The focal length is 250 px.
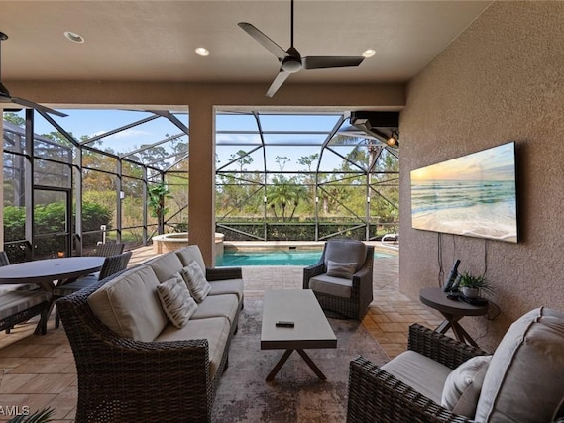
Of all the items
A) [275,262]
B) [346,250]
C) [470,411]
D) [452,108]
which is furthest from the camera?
[275,262]

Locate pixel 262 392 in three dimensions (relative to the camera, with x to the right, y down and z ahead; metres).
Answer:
(-0.16, 1.42, 1.97)

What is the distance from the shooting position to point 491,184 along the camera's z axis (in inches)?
95.2

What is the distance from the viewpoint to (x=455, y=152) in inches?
116

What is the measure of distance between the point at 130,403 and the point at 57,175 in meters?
5.81

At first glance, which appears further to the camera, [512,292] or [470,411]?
[512,292]

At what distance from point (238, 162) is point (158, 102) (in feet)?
18.7

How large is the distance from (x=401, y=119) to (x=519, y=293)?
2.99 meters

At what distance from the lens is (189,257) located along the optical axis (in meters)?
2.92

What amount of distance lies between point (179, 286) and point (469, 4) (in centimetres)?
378

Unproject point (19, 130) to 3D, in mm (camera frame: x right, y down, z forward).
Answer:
(-4761, -1473, 4498)

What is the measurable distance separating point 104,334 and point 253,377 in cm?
123

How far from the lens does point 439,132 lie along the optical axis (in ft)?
10.6

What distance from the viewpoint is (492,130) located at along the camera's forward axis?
2486 mm

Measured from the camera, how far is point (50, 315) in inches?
129

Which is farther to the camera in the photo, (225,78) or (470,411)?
(225,78)

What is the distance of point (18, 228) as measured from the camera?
4.45m

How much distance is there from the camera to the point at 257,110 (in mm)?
4212

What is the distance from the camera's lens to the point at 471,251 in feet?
8.98

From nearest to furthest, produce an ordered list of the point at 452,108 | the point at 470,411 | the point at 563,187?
the point at 470,411 < the point at 563,187 < the point at 452,108

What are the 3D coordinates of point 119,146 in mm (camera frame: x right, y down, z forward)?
(-4824, -1939, 7403)

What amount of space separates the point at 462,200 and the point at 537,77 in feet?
3.89

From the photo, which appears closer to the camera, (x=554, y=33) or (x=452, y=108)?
(x=554, y=33)
